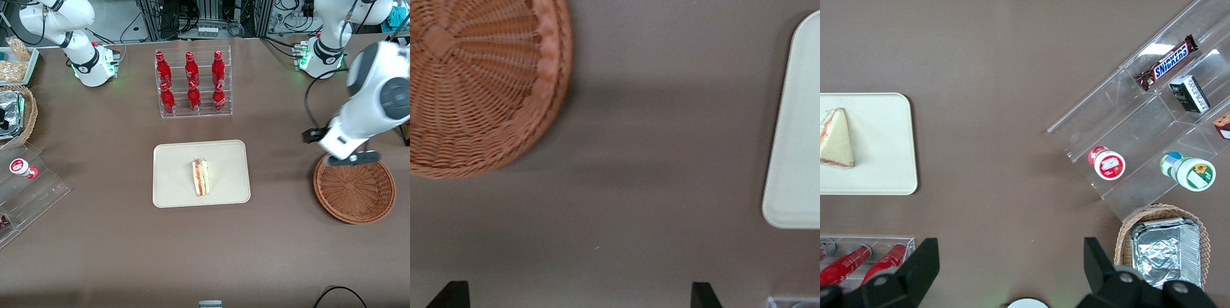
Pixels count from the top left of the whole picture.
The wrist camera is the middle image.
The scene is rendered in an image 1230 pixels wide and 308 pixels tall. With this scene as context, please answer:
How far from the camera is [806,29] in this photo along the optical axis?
0.410 m

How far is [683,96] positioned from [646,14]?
10.1 centimetres

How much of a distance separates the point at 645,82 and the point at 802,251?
32.3 cm

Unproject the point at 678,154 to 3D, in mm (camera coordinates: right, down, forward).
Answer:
(80, 0, 469)

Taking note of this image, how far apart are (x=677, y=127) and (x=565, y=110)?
0.137 m

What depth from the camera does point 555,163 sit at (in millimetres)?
477

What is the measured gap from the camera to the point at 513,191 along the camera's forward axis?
493mm

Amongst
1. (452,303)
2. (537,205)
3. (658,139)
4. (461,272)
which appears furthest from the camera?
(461,272)

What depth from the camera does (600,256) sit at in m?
0.527

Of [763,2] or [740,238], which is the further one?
[740,238]

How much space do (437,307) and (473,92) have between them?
349 millimetres

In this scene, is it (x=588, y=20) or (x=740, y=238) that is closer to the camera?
(x=588, y=20)

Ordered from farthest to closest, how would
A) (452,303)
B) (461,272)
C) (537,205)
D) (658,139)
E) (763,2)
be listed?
(461,272) → (537,205) → (658,139) → (763,2) → (452,303)

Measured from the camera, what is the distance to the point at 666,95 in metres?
0.443

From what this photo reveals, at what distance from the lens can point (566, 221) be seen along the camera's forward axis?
1.666ft

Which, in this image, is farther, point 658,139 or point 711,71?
point 658,139

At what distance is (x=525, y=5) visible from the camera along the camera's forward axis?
1.312 ft

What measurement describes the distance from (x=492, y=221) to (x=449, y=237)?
7.1 centimetres

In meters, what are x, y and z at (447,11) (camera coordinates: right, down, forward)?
(-0.179, -0.152, 0.403)

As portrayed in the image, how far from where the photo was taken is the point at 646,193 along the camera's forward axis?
1.605ft

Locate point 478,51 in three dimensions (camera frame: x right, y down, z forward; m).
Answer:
(-0.151, -0.114, 0.418)

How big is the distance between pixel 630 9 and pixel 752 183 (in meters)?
0.261

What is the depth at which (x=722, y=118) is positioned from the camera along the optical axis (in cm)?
45.2
